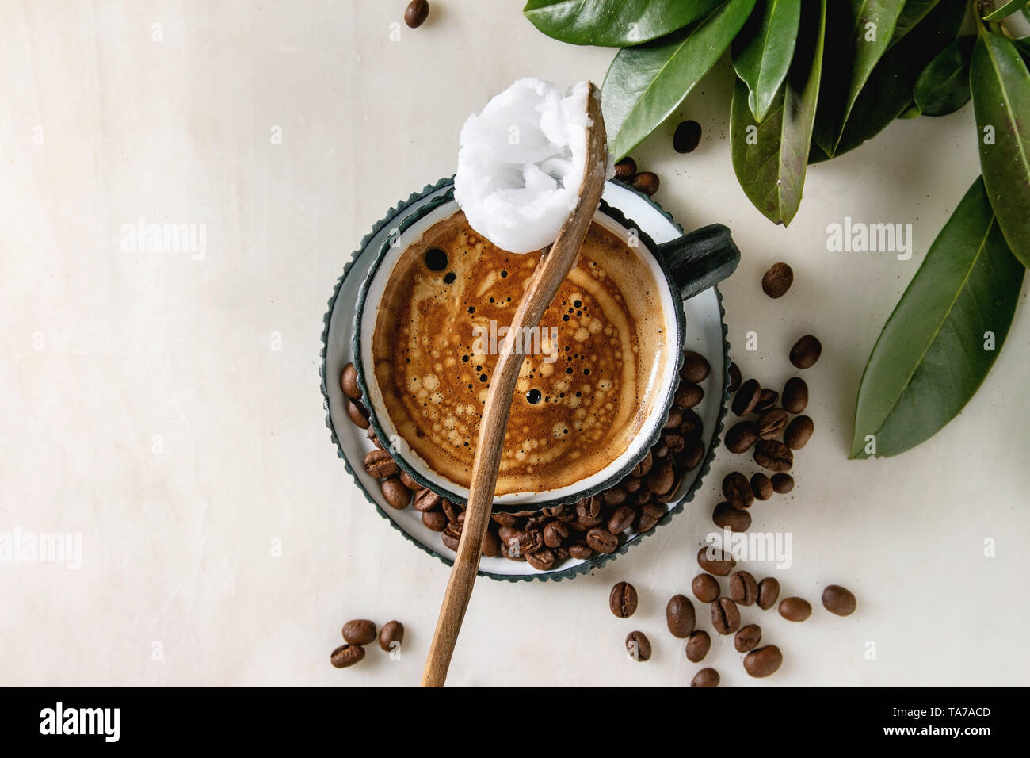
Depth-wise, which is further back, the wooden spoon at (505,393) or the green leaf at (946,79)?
The green leaf.
